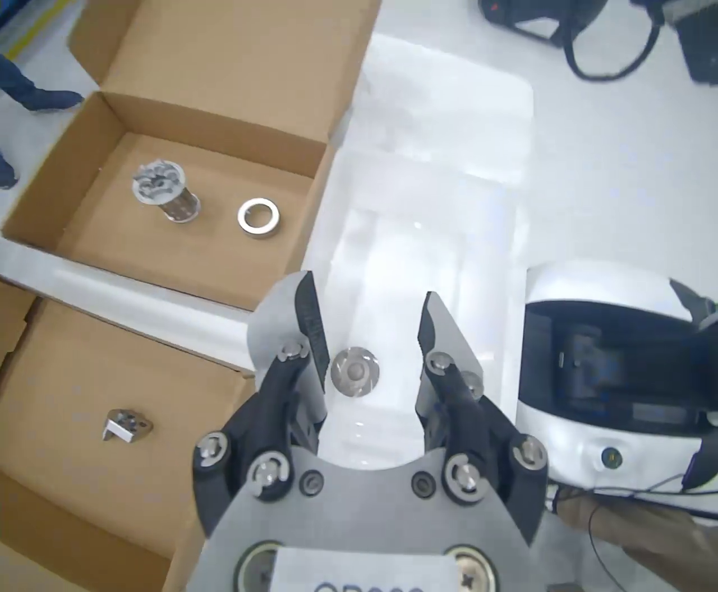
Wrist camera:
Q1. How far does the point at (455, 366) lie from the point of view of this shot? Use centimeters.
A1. 9.1 cm.

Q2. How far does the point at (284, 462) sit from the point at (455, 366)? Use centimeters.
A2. 6.1 cm.

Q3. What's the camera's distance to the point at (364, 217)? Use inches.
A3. 14.1 in.

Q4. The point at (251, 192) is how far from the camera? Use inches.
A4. 13.9 in.

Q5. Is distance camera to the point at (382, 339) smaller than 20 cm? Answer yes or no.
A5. No.

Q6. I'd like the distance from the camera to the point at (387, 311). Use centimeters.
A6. 33.4 cm.

